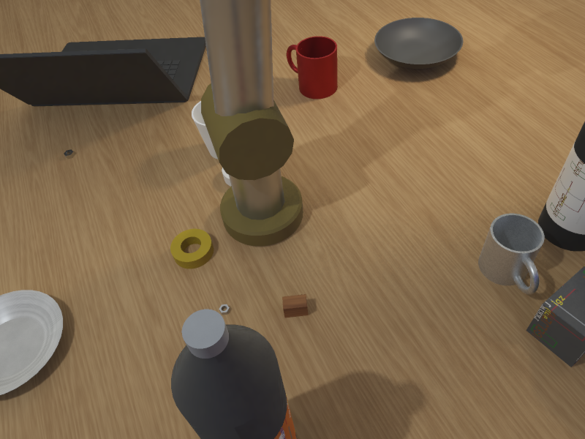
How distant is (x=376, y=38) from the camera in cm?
105.5

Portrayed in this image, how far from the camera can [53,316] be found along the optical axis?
701mm

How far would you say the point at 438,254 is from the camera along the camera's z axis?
734 mm

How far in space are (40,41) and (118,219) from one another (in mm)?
698

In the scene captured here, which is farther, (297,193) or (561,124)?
(561,124)

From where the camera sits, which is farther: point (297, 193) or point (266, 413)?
point (297, 193)

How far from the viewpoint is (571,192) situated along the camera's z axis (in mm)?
656

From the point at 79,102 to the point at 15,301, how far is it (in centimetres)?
48.9

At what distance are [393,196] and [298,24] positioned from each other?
59.5cm

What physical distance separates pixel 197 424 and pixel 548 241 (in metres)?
0.59

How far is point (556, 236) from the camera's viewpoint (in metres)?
0.72

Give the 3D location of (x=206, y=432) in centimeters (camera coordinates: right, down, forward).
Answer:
(-6.7, 16.5, 38.2)

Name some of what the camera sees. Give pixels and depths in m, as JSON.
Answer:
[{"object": "laptop", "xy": [105, 72], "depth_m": 0.887}, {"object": "mug", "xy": [510, 261], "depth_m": 0.650}]

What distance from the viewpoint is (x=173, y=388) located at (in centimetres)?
38.9

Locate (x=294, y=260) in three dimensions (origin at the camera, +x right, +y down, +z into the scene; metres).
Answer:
(0.003, 0.063, 0.748)

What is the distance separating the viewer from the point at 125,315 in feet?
2.33

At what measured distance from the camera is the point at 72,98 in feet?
3.34

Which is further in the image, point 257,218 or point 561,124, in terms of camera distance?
point 561,124
